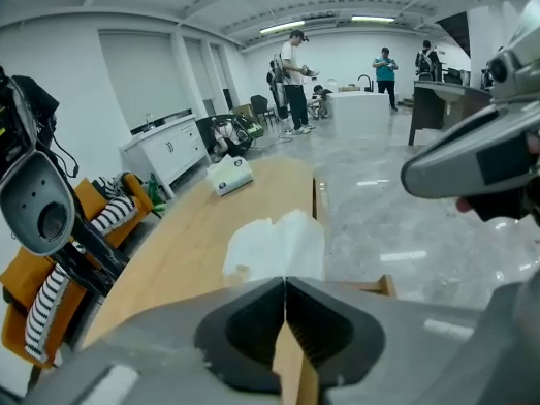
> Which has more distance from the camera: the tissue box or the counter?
counter
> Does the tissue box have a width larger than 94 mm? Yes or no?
yes
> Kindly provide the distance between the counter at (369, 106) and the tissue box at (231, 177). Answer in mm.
2022
